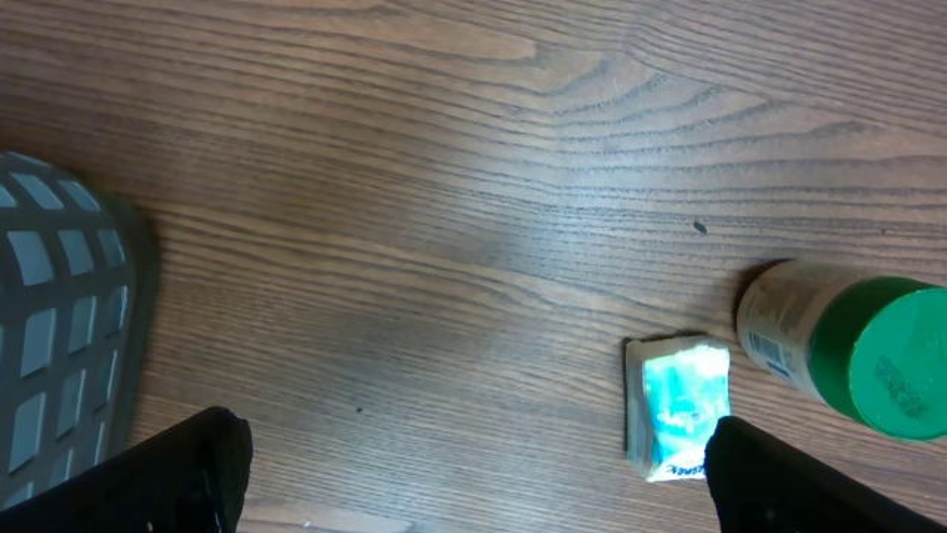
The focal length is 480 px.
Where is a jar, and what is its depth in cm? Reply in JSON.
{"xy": [839, 324], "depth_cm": 20.1}
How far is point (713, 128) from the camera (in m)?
0.260
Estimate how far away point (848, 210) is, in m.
0.269
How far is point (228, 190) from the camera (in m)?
0.257
